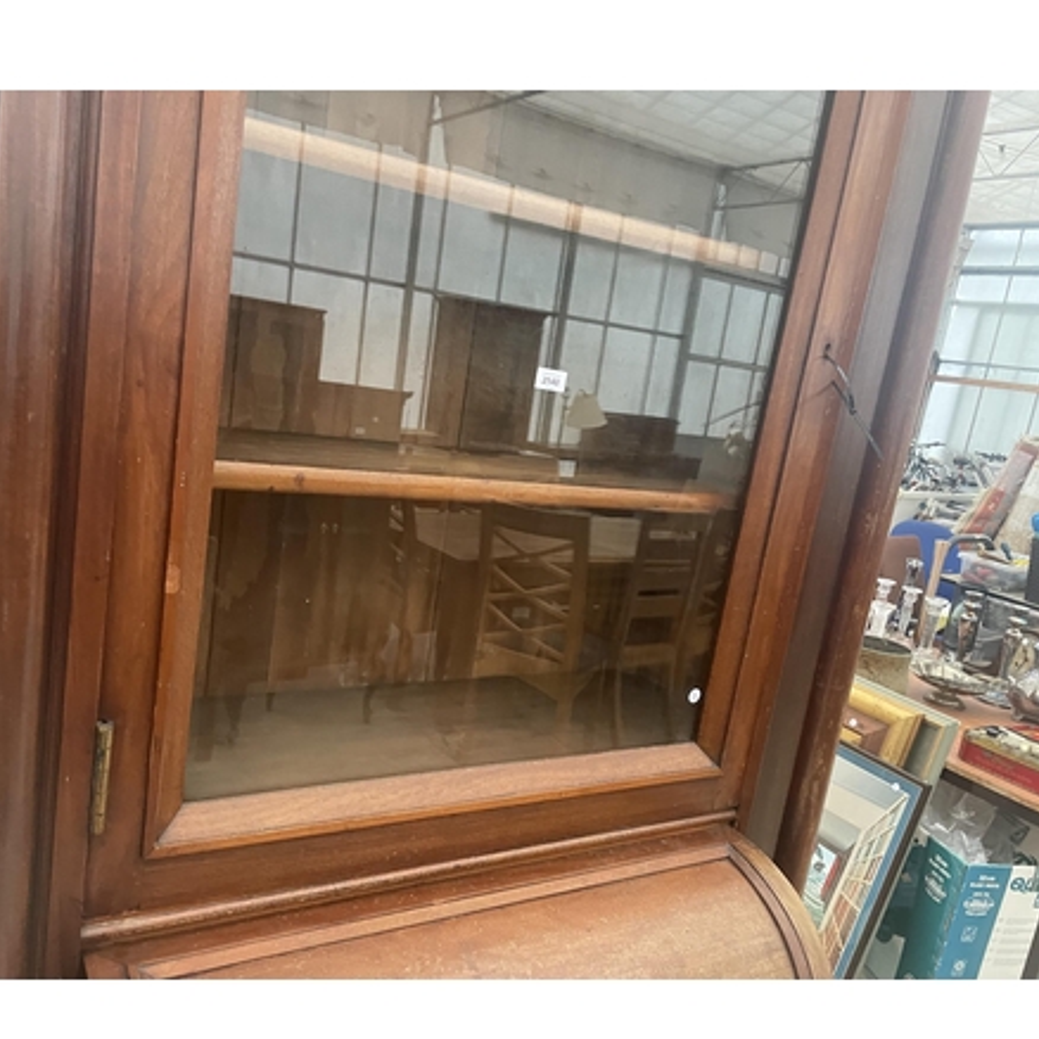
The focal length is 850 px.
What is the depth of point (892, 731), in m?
1.314
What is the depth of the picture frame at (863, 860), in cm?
120.3
